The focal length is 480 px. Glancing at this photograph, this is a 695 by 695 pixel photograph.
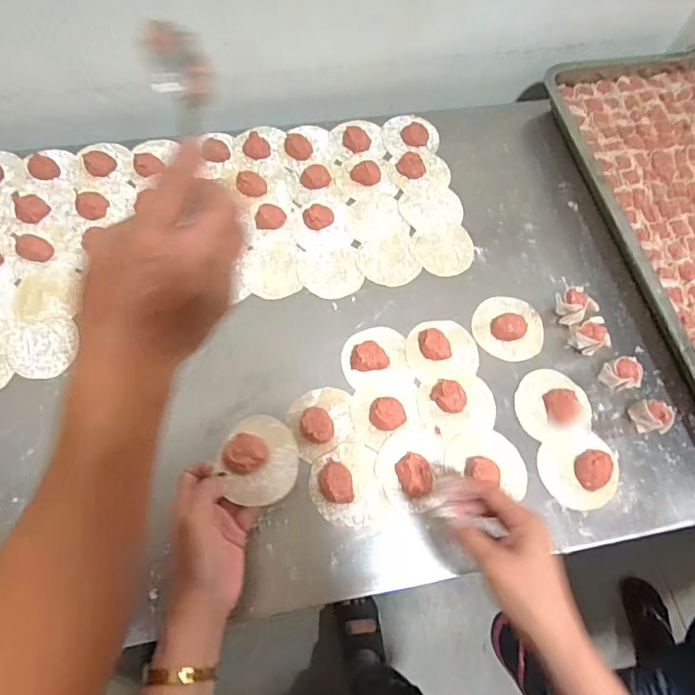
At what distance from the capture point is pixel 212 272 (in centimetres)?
29.4

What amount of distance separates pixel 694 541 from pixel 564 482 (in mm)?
1000

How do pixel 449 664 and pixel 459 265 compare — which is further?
pixel 449 664

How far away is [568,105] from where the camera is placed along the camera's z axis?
2.209ft

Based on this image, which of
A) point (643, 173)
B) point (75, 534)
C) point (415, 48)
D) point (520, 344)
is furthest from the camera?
point (415, 48)

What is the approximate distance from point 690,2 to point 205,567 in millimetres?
915

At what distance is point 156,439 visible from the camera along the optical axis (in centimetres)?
31.2

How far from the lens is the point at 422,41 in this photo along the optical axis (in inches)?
28.25

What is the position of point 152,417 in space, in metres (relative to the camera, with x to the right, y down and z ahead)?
(-0.123, 0.045, 0.304)

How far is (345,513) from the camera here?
18.61 inches

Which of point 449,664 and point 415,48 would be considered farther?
point 449,664

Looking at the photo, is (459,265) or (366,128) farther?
(366,128)

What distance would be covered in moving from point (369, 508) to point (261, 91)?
669 millimetres

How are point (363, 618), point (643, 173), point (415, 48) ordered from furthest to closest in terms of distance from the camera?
point (363, 618)
point (415, 48)
point (643, 173)

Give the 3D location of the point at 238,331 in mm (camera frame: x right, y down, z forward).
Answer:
(-124, -18, 546)

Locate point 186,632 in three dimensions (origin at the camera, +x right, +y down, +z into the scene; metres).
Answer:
(-0.112, 0.198, 0.334)

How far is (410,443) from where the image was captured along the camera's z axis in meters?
0.502

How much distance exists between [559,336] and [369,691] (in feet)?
2.496

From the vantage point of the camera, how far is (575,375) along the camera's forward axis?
0.545 metres

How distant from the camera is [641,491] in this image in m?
0.496

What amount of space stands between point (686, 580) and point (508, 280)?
107.6cm

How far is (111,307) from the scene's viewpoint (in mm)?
268

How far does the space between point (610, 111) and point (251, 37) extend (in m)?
0.538
